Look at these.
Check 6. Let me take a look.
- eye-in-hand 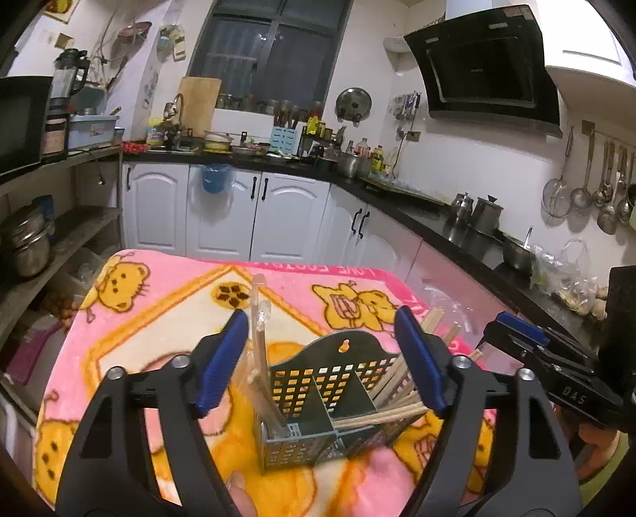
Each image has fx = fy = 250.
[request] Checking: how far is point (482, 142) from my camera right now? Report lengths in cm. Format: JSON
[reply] {"estimate_cm": 99}
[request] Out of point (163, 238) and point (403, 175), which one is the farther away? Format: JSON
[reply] {"estimate": "point (403, 175)"}
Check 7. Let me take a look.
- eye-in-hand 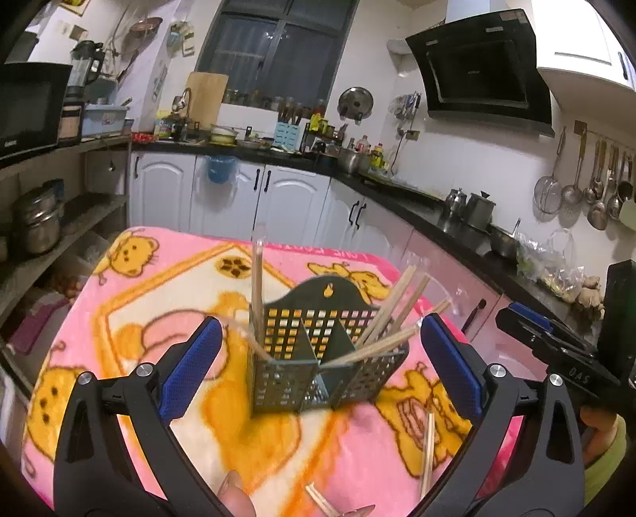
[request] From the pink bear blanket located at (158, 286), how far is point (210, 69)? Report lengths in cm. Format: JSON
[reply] {"estimate_cm": 198}
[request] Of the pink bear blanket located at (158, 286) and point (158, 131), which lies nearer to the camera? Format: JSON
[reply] {"estimate": "pink bear blanket located at (158, 286)"}
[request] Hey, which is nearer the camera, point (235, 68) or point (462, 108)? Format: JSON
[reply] {"estimate": "point (462, 108)"}
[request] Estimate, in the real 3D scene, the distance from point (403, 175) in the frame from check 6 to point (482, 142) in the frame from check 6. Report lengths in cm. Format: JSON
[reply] {"estimate_cm": 68}
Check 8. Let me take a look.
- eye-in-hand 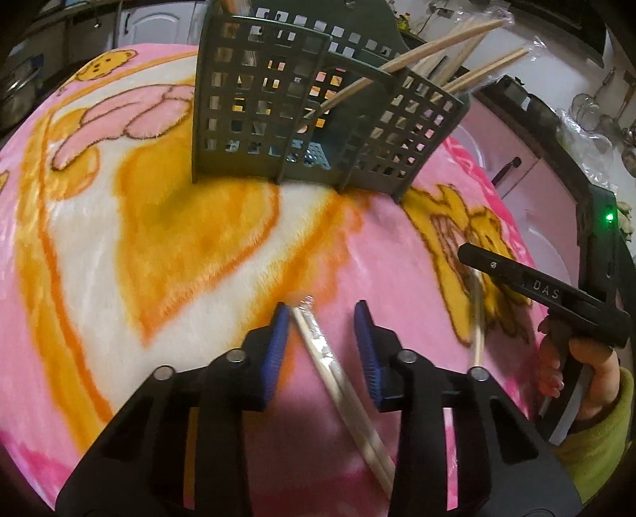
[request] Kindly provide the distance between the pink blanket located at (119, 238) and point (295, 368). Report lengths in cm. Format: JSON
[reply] {"estimate_cm": 12}
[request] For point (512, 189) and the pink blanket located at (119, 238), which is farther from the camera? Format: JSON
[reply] {"estimate": "point (512, 189)"}
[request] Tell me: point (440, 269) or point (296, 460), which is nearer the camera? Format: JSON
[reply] {"estimate": "point (296, 460)"}
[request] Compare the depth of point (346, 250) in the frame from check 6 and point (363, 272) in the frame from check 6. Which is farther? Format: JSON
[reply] {"estimate": "point (346, 250) in the frame from check 6"}
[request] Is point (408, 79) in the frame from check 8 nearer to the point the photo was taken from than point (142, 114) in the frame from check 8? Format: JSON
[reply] {"estimate": true}
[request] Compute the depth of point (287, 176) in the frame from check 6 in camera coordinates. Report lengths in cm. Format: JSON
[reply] {"estimate_cm": 133}
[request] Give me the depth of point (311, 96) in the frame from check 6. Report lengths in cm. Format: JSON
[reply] {"estimate_cm": 170}
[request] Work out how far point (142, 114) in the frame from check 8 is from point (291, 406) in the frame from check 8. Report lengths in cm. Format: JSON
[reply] {"estimate_cm": 27}
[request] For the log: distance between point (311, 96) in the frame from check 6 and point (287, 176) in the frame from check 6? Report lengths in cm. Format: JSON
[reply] {"estimate_cm": 94}
